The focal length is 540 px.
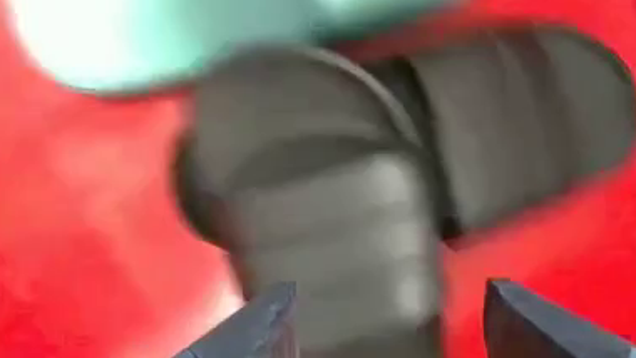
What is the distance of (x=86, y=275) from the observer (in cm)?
30.2

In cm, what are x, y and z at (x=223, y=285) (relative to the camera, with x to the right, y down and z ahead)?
(-5.3, 6.0, 30.6)

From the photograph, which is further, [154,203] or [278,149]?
[154,203]

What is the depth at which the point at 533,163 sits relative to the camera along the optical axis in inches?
10.78

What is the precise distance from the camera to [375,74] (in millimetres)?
263

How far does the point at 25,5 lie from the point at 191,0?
0.077 meters

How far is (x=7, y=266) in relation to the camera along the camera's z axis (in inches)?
11.66

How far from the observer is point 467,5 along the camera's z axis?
30.7cm

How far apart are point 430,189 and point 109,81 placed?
16.3cm

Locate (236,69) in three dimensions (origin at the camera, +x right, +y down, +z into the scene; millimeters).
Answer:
(-35, -48, 245)

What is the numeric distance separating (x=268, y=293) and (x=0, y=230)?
258 millimetres

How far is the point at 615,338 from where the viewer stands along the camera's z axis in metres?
0.076

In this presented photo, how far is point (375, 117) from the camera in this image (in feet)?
0.810

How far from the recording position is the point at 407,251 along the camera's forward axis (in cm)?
23.4

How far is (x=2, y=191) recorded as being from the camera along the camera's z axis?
11.69 inches

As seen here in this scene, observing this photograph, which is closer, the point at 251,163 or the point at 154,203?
the point at 251,163

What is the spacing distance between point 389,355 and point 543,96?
0.153 m

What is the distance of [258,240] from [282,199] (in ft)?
0.065

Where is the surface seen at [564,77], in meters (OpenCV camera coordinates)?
(0.131, -0.053, 0.285)

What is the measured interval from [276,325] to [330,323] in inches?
6.16
